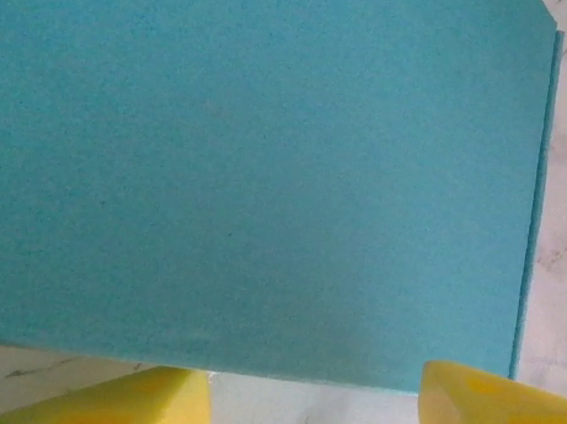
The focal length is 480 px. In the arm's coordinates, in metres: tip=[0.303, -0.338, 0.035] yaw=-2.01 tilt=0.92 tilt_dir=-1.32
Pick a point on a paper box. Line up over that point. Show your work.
Paper box: pixel (226, 151)
Spot straight below the gripper: (282, 374)
Offset right in the picture: about -0.016 m
Offset up in the picture: about 0.046 m
Picture right, in the arm's axes = (cos(yaw), sin(yaw)) = (cos(-2.01), sin(-2.01)) = (-0.425, -0.905)
Picture up, in the arm's axes = (-sin(yaw), cos(yaw)) = (0.905, -0.425)
Move = offset right * picture right + offset up * picture up = -0.016 * (-0.425, -0.905) + 0.046 * (0.905, -0.425) = (0.048, -0.005) m
Target = tip + move = (0.303, -0.338) + (0.048, -0.005) = (0.351, -0.343) m
Length of the move = sqrt(0.048^2 + (-0.005)^2) = 0.048 m
Already lined up (within 0.02 m)? 0.048 >= 0.02, so no
